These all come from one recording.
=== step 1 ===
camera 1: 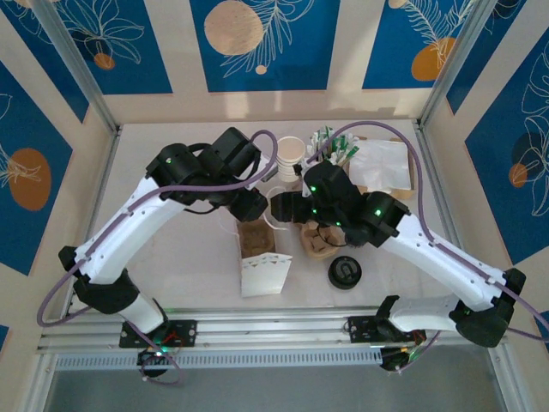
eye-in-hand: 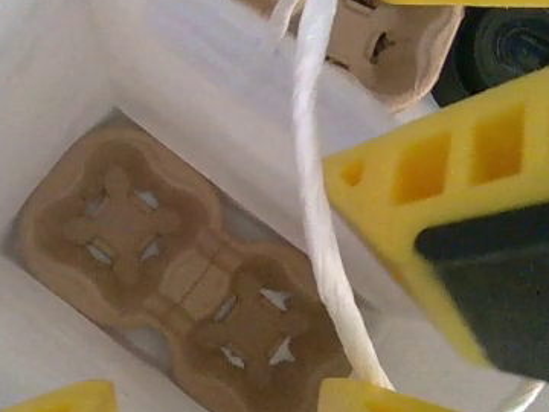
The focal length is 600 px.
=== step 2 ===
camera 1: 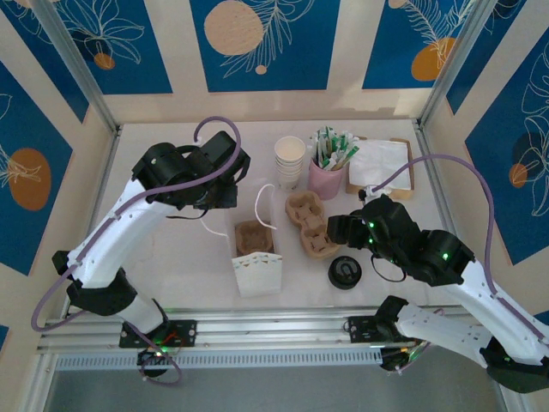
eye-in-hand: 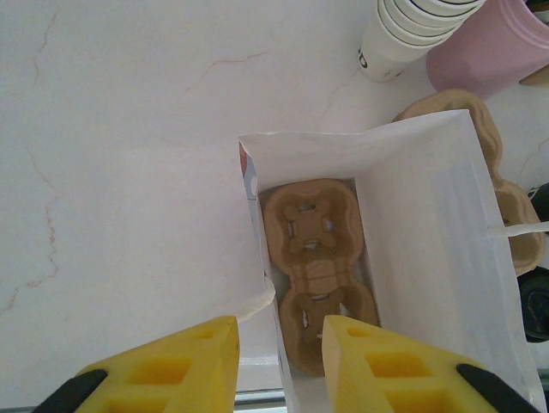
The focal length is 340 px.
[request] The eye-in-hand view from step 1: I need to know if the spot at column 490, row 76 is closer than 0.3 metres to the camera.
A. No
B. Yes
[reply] A
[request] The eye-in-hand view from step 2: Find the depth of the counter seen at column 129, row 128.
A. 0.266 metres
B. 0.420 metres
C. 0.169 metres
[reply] B
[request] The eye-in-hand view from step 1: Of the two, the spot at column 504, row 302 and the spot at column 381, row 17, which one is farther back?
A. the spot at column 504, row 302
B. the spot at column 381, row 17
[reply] B
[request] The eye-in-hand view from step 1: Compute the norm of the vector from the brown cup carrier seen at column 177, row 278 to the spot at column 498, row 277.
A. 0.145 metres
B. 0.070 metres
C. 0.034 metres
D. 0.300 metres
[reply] D
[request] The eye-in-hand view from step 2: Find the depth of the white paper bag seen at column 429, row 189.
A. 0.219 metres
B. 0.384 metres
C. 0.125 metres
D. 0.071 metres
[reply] A
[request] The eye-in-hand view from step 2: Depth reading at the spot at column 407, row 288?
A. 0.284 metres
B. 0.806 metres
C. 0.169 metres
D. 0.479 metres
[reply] A
